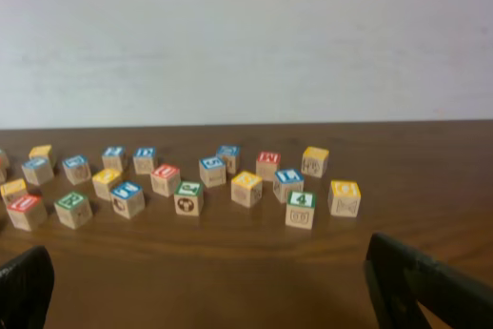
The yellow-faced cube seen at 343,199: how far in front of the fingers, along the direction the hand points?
About 234 mm, forward only.
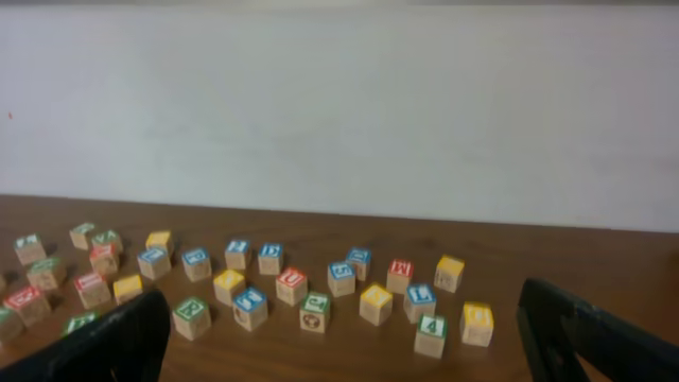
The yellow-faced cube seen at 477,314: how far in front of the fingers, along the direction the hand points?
About 229 mm, forward only.
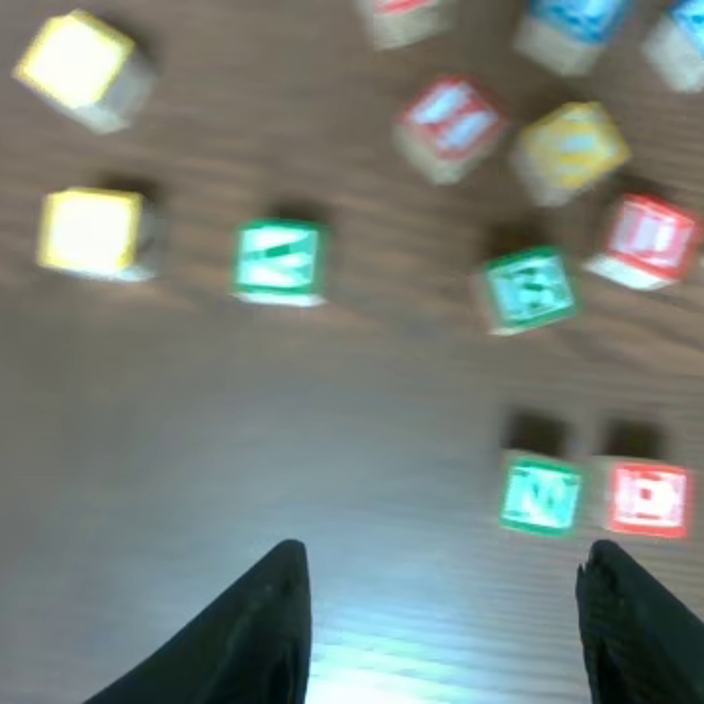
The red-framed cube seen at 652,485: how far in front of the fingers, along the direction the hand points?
About 144 mm, forward only.
